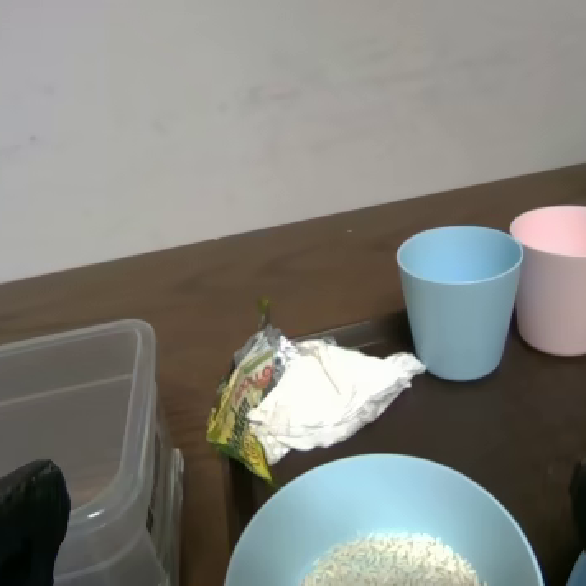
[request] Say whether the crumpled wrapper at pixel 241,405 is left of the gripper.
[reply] Yep
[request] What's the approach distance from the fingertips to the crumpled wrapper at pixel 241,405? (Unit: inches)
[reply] Around 7.1 inches forward.
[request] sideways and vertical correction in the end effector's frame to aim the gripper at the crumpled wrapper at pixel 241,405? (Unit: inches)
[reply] Shift 1.8 inches left and 4.7 inches down.
